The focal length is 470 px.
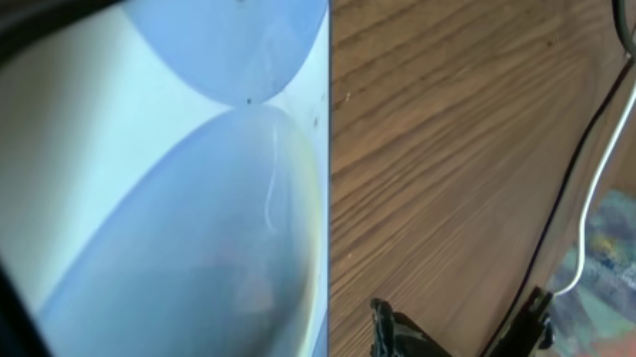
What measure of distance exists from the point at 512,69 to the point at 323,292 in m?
0.13

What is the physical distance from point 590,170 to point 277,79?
1.750 feet

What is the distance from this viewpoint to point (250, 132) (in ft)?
0.26

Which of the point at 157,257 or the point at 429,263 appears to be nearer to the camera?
the point at 157,257

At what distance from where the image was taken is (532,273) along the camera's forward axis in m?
0.48

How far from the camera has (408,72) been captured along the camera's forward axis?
0.13m

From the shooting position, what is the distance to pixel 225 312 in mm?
90

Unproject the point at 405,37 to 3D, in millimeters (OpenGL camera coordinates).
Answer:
(23, 37, -124)

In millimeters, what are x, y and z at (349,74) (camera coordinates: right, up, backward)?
(7, 25, -111)

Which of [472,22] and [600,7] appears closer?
[472,22]

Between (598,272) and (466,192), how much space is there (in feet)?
3.05

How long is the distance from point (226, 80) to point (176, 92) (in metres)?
0.01

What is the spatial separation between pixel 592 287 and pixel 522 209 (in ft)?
2.71

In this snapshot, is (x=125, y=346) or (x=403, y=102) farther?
(x=403, y=102)

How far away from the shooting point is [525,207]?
332 millimetres

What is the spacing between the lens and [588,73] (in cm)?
32.5

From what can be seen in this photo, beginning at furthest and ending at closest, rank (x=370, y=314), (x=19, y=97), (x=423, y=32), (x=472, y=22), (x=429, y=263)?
(x=429, y=263)
(x=370, y=314)
(x=472, y=22)
(x=423, y=32)
(x=19, y=97)

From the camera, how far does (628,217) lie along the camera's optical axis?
0.89 metres

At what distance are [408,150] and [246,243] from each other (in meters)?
0.08

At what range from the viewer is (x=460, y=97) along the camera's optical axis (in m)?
0.17

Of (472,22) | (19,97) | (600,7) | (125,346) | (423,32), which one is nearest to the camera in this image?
(19,97)

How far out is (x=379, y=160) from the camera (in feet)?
0.46

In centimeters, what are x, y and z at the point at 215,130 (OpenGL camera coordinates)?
(-1.6, 0.8, -7.2)
